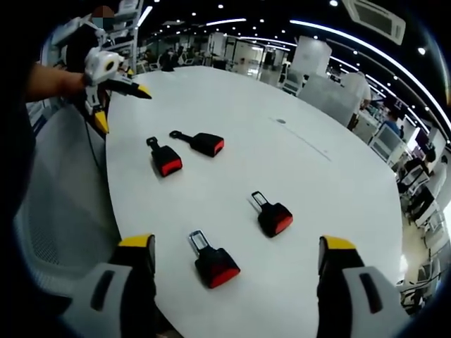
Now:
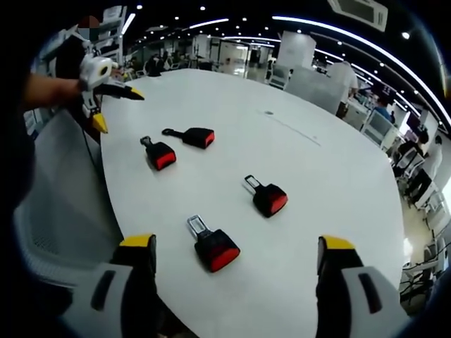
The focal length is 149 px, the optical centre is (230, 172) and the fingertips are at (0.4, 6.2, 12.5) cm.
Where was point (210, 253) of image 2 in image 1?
[210, 271]
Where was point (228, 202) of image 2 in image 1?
[233, 218]
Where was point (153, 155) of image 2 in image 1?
[159, 161]
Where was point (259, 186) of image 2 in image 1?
[266, 203]
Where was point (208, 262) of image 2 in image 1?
[207, 279]
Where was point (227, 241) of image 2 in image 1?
[228, 260]
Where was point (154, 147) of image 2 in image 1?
[160, 151]
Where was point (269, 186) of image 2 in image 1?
[276, 205]
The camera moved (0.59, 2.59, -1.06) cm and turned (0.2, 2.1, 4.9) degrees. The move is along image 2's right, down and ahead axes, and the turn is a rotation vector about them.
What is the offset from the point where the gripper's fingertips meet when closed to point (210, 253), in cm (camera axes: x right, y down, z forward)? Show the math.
In image 1: (210, 271)
Lens distortion: too large to triangulate
Depth ≈ 16.9 cm
Right of the camera ≈ -2.6 cm
Down from the camera ≈ 10.3 cm
Offset = (right, down, depth) - fingertips = (-2.6, 10.3, 16.9) - (0.4, 6.2, 12.5) = (-3.0, 4.1, 4.4) cm
Between the fingers? no
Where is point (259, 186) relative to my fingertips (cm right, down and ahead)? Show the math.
In image 1: (266, 203)
Lens distortion: too large to triangulate
Depth ≈ 26.9 cm
Right of the camera ≈ 5.4 cm
Down from the camera ≈ 2.5 cm
Offset = (right, down, depth) - fingertips = (5.4, 2.5, 26.9) - (0.4, 6.2, 12.5) = (5.0, -3.7, 14.4) cm
Between the fingers? no
